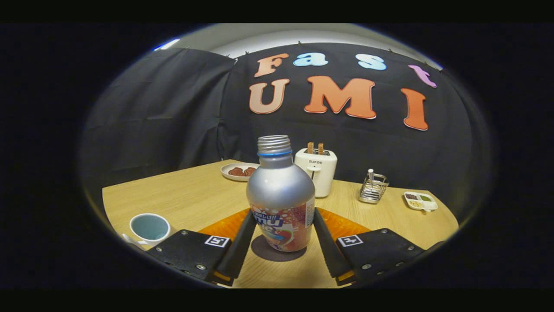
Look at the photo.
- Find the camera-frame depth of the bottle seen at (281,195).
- About 10.4 cm.
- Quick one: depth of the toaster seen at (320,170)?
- About 38.8 cm.
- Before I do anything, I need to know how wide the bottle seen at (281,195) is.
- About 5.8 cm.
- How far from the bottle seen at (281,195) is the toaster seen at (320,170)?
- About 30.5 cm.
